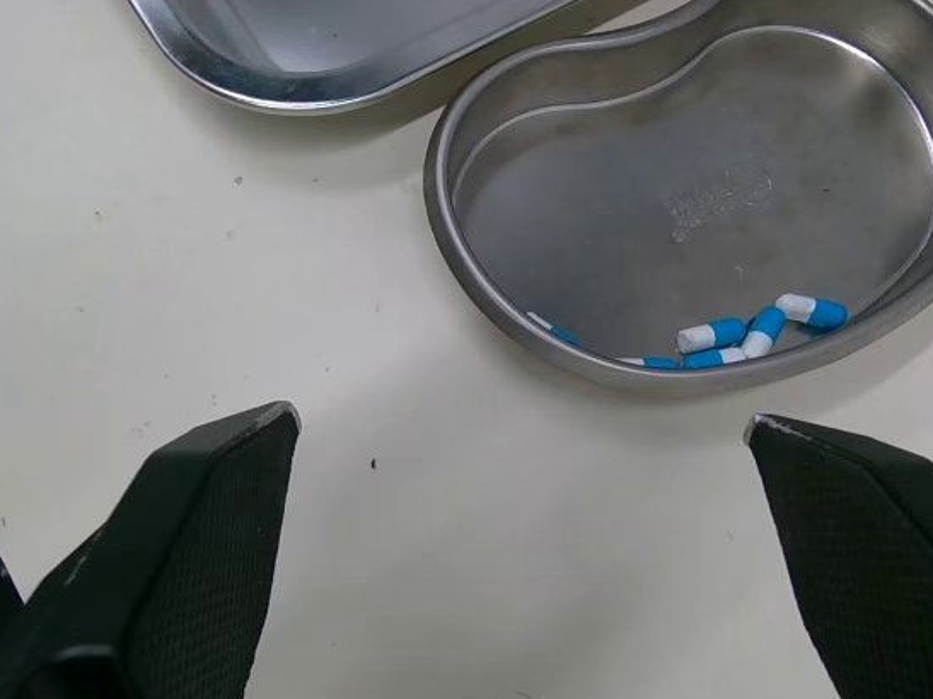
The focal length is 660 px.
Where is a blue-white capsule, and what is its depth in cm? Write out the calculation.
Pixel: (724, 333)
Endpoints: (678, 344), (746, 327)
Apparent span = √((746 - 678)² + (344 - 327)²) = 70 px
Real span ≈ 2.0 cm
Depth = focal length · real span / apparent span = 660 · 2.0 / 70 = 18.9 cm
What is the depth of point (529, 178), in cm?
20.1
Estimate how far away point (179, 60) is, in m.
0.182
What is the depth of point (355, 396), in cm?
18.1
